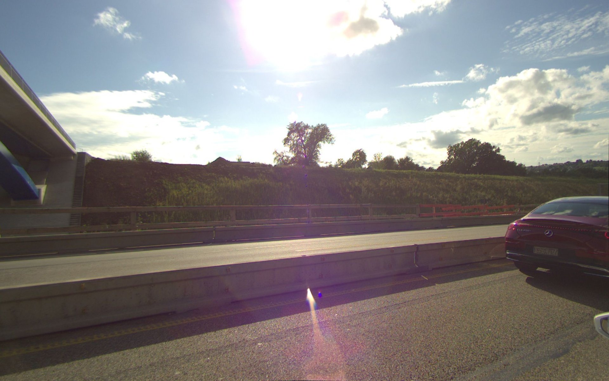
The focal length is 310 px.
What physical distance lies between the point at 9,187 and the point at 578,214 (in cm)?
4143

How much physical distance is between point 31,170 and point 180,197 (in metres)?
16.7

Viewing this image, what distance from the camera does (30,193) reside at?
3224 centimetres

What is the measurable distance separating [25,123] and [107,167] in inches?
640

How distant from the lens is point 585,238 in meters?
4.28

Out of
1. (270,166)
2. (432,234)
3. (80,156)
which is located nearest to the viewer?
(432,234)

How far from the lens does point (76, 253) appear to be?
8.36 metres

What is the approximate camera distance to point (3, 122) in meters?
23.2

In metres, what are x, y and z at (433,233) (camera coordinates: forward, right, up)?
(12.02, 4.86, -1.50)

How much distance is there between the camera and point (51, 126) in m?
27.9

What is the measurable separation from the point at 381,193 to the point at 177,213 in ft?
119

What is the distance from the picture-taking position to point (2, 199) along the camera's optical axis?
31.9 meters

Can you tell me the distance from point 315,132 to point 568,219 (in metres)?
71.0

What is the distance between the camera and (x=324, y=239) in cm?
1050

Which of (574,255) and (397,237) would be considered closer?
(574,255)

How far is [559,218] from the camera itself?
4.63m

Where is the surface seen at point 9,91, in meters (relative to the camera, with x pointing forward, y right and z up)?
(18.20, -17.31, 5.64)

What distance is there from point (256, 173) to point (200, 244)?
138ft

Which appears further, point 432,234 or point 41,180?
point 41,180

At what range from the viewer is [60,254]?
27.2ft

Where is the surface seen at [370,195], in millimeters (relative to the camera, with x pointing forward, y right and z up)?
(55567, 11395, -382)

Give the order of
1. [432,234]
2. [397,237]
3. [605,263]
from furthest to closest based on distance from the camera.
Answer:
[432,234] > [397,237] > [605,263]

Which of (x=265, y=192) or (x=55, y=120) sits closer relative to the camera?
(x=55, y=120)
